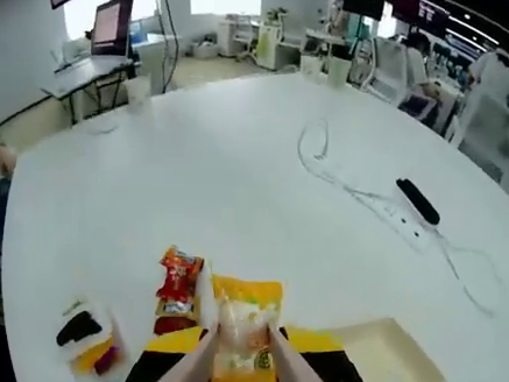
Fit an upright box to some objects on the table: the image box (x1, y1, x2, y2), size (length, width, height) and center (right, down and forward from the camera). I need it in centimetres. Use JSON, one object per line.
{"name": "red snack packet", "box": [156, 247, 204, 302], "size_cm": [5.4, 3.8, 5.0], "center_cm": [-7.5, 9.2, 23.1]}

